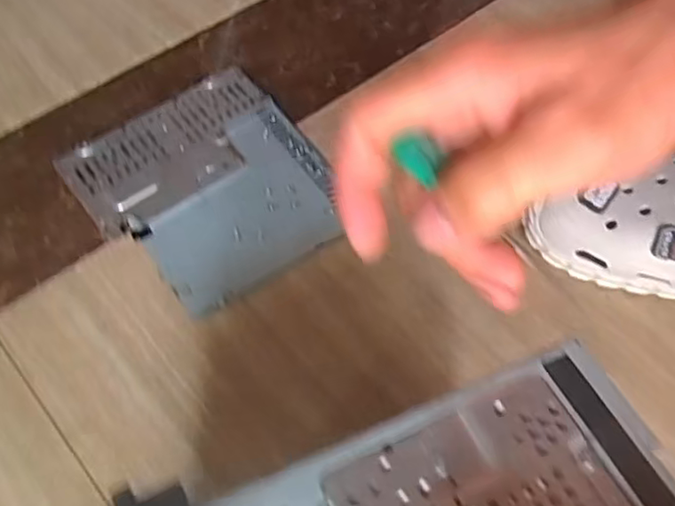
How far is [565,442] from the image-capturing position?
0.713 ft

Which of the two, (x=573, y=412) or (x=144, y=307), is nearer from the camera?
(x=573, y=412)

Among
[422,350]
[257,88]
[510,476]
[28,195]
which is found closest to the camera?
[510,476]

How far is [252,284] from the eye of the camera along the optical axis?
1.475 ft

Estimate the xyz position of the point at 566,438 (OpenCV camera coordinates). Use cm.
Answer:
(8.0, 6.5, 21.8)

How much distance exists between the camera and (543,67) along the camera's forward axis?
0.627ft

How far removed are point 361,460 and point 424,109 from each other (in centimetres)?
11.7

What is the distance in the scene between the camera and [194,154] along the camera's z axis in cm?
50.2

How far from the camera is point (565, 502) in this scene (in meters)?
0.20

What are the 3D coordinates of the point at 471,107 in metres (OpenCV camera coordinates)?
(0.043, -0.047, 0.201)

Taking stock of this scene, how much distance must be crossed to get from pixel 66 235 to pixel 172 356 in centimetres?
12.7

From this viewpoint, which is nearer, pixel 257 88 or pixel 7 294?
pixel 7 294

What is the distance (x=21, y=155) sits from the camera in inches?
19.91

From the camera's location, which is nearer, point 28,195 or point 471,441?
point 471,441

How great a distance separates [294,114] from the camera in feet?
1.75

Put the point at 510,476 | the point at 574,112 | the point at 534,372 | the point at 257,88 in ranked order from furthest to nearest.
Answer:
1. the point at 257,88
2. the point at 534,372
3. the point at 510,476
4. the point at 574,112

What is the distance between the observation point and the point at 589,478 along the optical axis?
21.1cm

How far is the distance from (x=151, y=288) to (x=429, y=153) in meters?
0.29

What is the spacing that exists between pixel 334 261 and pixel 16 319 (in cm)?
22.5

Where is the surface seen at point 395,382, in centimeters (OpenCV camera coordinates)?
(3.8, 8.5, 41.4)

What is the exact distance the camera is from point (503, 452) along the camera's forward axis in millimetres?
214

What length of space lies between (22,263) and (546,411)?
383 millimetres

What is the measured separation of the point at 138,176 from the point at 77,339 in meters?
0.14
